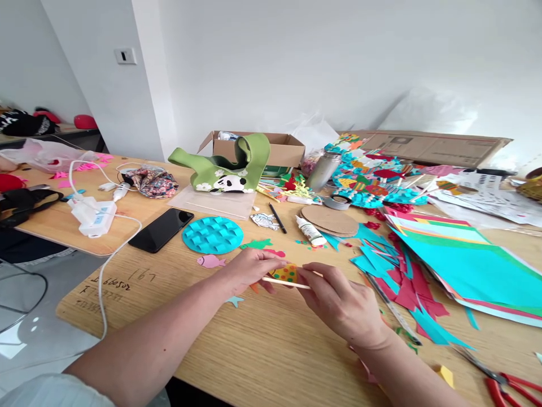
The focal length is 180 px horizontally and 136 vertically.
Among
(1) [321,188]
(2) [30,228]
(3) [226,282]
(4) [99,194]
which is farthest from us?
(1) [321,188]

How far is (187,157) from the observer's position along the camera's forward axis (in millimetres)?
407

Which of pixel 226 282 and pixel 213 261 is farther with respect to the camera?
pixel 213 261

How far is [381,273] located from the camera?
1.451 feet

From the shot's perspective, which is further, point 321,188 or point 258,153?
point 321,188

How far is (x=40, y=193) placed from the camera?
0.35 metres

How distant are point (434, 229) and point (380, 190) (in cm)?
18.2

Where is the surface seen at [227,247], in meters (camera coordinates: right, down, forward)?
(-0.098, 0.128, 0.379)

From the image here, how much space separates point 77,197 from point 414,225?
0.88 m

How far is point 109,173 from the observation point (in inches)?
23.35

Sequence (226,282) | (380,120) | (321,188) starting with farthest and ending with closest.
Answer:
(380,120), (321,188), (226,282)

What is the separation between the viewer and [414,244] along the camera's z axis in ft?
1.74

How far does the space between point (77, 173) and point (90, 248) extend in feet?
1.83

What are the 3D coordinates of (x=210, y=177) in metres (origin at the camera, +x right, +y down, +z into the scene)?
(-0.173, -0.101, 0.480)

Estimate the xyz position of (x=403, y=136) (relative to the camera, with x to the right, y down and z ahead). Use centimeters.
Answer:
(51.0, -36.4, 92.0)

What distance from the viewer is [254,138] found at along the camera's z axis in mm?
411

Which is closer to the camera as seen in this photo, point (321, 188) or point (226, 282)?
point (226, 282)

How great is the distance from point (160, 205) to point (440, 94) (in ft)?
3.78

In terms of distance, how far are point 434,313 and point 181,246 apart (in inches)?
18.69

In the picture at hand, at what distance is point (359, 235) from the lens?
53.7 cm

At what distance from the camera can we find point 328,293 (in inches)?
9.54

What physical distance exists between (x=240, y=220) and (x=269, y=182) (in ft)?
0.95

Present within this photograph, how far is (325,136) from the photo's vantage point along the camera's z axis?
1.03 m
